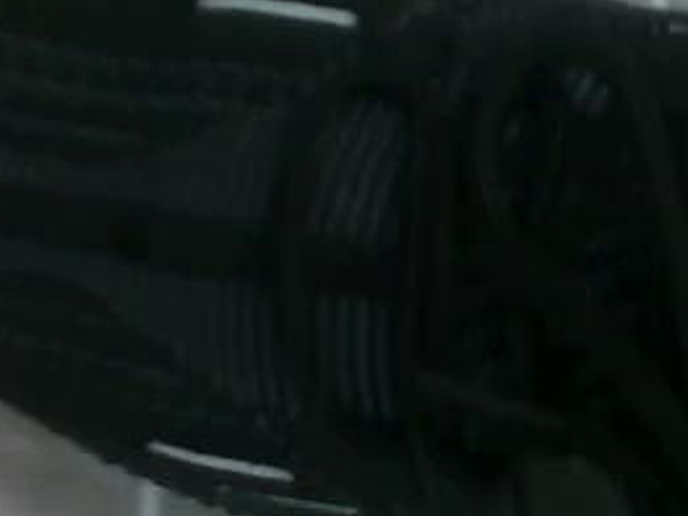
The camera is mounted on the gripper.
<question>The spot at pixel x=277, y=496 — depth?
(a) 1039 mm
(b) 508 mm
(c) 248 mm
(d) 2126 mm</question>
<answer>c</answer>
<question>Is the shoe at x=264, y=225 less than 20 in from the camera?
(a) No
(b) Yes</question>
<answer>b</answer>
